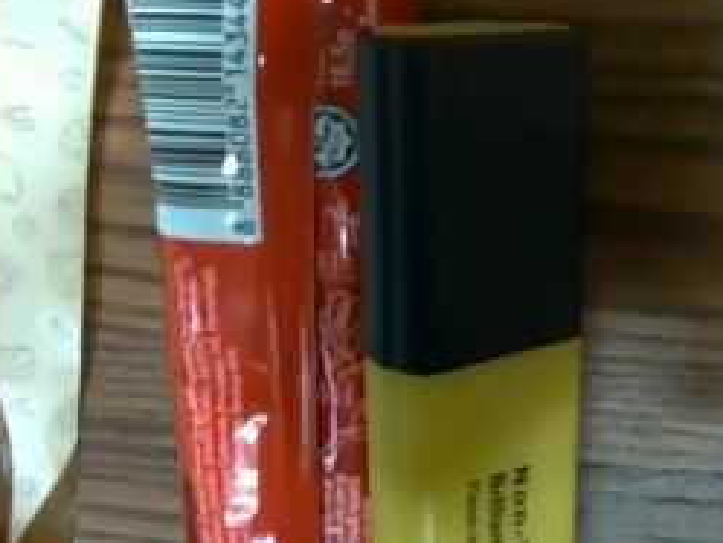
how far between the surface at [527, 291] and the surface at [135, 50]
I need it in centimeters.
5.1 cm

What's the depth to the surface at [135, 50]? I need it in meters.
0.109 m

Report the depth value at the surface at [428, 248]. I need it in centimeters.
9.3 cm

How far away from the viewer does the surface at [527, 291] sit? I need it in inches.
3.9 in

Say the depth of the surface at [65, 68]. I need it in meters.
0.111 m

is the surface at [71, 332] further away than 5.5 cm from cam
Yes

